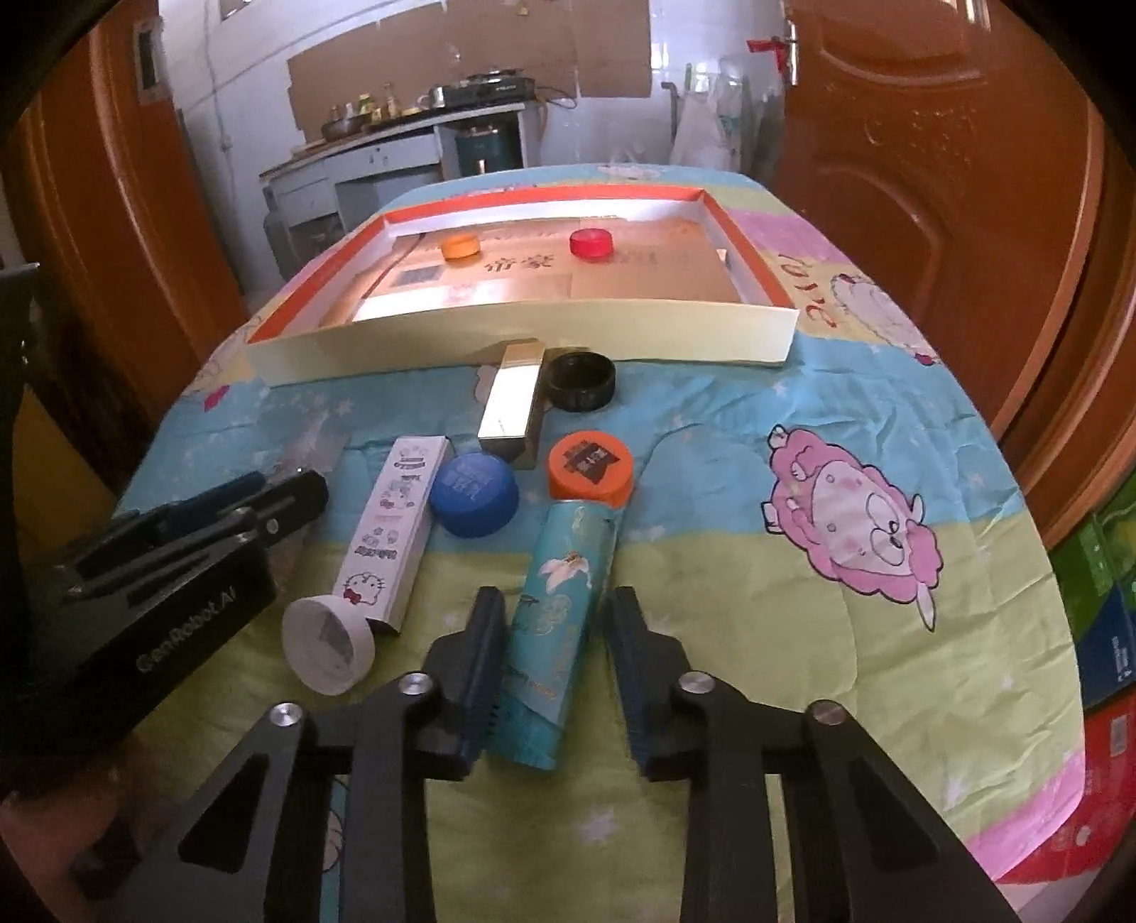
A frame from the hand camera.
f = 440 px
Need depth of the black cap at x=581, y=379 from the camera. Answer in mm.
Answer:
180 mm
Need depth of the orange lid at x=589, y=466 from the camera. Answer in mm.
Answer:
146 mm
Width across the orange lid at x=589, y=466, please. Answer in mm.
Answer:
29 mm
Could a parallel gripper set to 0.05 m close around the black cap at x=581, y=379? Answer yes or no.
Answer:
yes
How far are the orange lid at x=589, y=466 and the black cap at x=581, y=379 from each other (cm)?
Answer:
5.1 cm
